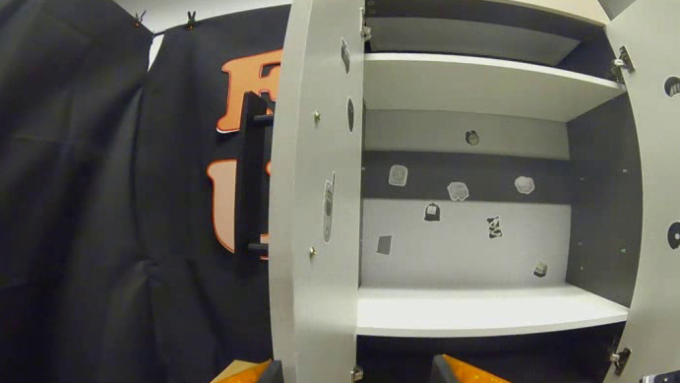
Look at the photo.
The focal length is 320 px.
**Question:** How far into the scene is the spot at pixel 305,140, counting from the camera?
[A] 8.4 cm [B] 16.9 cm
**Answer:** B

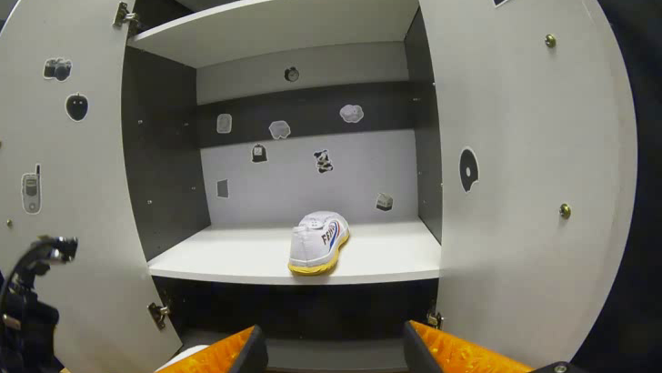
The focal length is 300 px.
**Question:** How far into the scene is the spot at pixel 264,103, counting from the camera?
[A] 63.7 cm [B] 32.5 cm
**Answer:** A

